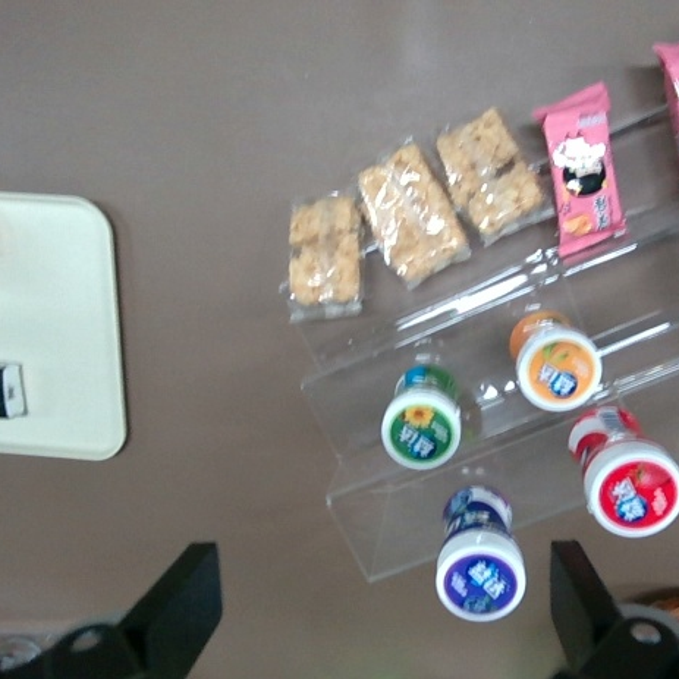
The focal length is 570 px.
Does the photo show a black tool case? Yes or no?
No.
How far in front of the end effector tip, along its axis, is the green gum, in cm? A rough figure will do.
23 centimetres in the pointing direction.
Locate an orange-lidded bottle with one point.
(555, 362)
